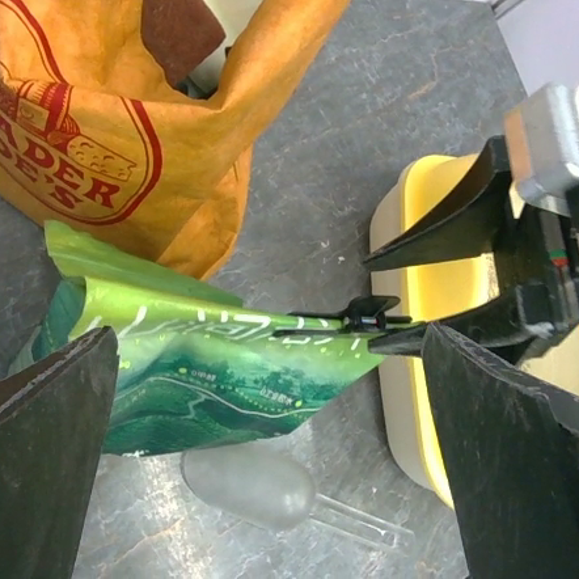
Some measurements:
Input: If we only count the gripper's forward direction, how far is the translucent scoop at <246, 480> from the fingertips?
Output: Approx. 8 centimeters
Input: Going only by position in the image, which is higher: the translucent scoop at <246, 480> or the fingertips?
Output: The fingertips
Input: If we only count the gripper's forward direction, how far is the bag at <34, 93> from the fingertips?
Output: Approx. 17 centimeters
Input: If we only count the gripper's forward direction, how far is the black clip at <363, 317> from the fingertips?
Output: Approx. 11 centimeters
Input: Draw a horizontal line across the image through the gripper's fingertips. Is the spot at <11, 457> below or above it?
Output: Below
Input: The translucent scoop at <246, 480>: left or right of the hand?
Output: Left
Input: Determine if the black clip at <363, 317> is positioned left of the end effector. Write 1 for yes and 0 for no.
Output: 0
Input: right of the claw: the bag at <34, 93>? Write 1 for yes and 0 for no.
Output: 0
